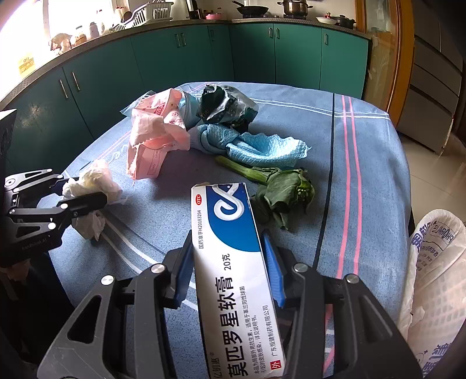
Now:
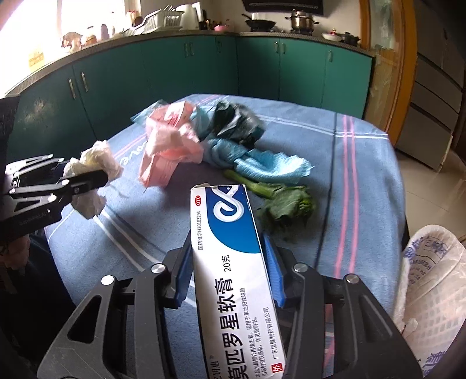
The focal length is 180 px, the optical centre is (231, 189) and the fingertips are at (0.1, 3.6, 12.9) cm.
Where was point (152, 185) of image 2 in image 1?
[141, 177]
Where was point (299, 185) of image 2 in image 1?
[296, 168]
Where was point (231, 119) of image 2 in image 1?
[221, 102]
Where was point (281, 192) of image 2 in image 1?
[276, 177]
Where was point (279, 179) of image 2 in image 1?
[274, 162]
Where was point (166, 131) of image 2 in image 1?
[148, 119]
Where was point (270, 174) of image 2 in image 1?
[264, 158]
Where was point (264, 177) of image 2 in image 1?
[258, 161]
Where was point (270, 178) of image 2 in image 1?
[264, 162]
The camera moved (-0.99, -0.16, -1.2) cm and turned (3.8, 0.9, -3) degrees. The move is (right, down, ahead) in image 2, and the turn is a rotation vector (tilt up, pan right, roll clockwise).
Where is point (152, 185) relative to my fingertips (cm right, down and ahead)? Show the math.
Same point in image 1: (141, 177)
Lens distortion: too large to triangulate
Depth ≈ 17.4 cm
Right of the camera ≈ -8.2 cm
Down from the camera ≈ -0.4 cm
From the fingertips = (right, down, depth) - fingertips = (-8.2, -0.4, 17.4) - (0.1, 3.6, 12.9) = (-8.3, -4.0, 4.5) cm
Would the fingertips close on that exact spot? no
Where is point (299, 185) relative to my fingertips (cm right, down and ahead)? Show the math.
Same point in image 1: (296, 168)
Lens distortion: small
Without the rotation = (296, 168) rotated by (-3.8, -0.9, 3) degrees = (293, 183)
Parallax in x = 293 - 299 = -6 px, too small to triangulate
Depth ≈ 17.7 cm
Right of the camera ≈ 7.1 cm
Down from the camera ≈ -0.3 cm
From the fingertips = (right, down, depth) - fingertips = (7.1, -0.3, 17.7) - (0.1, 3.6, 12.9) = (7.0, -3.9, 4.8) cm
Would the fingertips close on that exact spot? no
